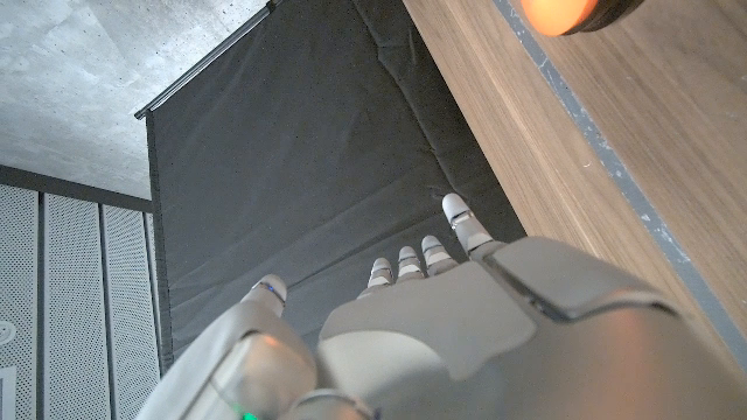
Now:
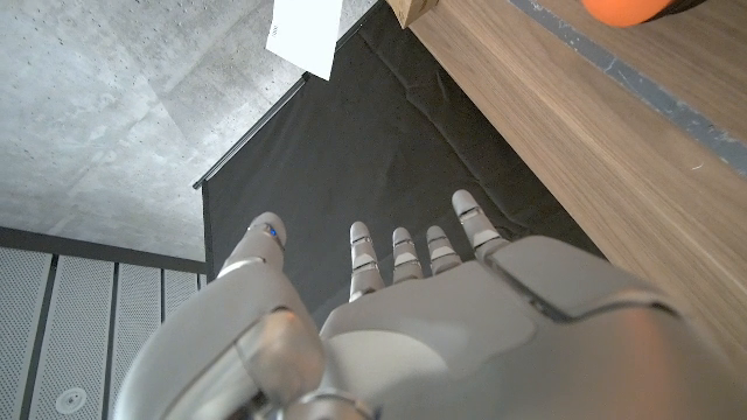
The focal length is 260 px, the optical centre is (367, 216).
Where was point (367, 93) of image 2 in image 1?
[336, 40]
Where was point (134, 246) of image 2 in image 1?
[63, 175]
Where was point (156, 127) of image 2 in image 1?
[83, 37]
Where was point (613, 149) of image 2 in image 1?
[537, 140]
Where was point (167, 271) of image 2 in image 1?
[106, 206]
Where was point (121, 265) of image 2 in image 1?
[48, 195]
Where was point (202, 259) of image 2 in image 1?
[148, 197]
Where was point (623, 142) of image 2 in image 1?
[545, 135]
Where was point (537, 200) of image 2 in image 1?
[481, 174]
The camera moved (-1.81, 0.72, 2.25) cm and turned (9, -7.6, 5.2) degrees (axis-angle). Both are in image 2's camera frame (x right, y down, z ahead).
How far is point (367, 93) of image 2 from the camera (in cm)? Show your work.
Same point in image 1: (336, 40)
Lens distortion: small, but non-square pixels can throw off triangulation
Depth ≈ 73.1 cm
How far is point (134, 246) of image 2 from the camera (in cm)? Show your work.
Same point in image 1: (63, 175)
Lens distortion: small
With the camera's turn undone = (63, 175) rotated by (-9, 7.6, -5.2) degrees = (135, 241)
Shift in y = 241 - 246 = -5 px, too small to triangulate
Depth ≈ 127.1 cm
